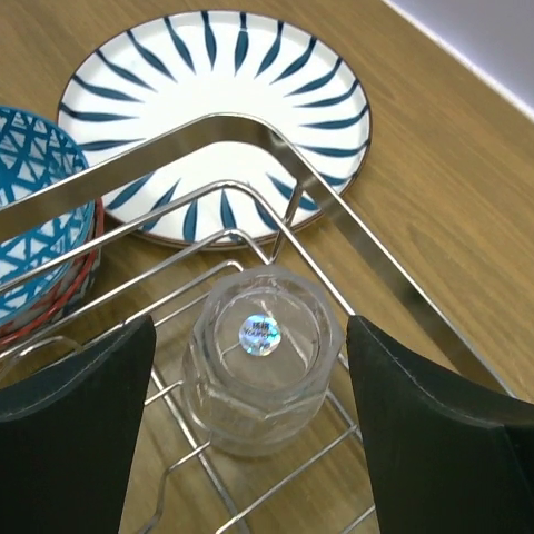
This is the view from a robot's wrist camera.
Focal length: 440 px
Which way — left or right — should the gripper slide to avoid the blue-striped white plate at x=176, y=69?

right

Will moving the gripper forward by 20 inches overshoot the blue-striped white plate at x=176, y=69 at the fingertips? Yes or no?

yes

